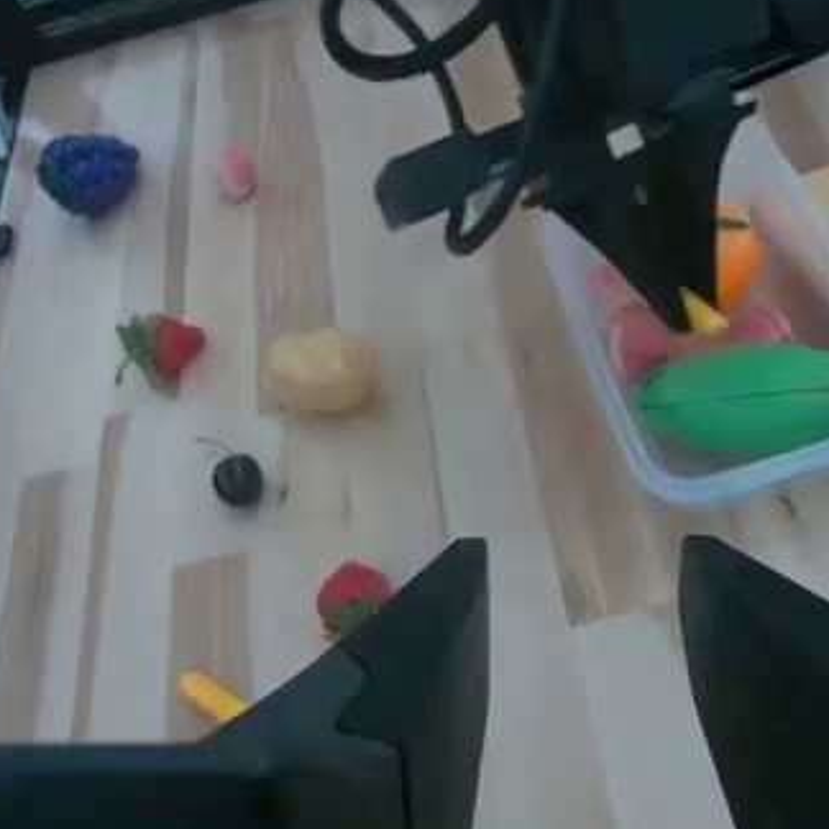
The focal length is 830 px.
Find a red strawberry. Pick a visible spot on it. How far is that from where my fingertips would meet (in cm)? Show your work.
Where the fingertips would meet: pixel (588, 567), depth: about 10.9 cm
Red strawberry: pixel (359, 589), depth: about 33.9 cm
Ahead = object depth - fingertip depth = 33.9 - 10.9 = 23.0 cm
Right of the fingertips: about -7.1 cm
Down from the fingertips: about 4.8 cm
Straight-line distance = sqrt(ahead^2 + right^2 + down^2) = sqrt(23.0^2 + (-7.1)^2 + 4.8^2) = 24.5 cm
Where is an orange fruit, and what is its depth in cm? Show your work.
Position in the image: (740, 257)
Edge pixels: (739, 208), (739, 300)
Span in the image = 300 - 208 = 92 px
Physical span: about 4.3 cm
Distance = focal length * physical span / span in the image = 830 * 4.3 / 92 = 38.8 cm
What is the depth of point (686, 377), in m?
0.352
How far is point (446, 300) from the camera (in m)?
0.452
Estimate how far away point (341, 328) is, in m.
0.454
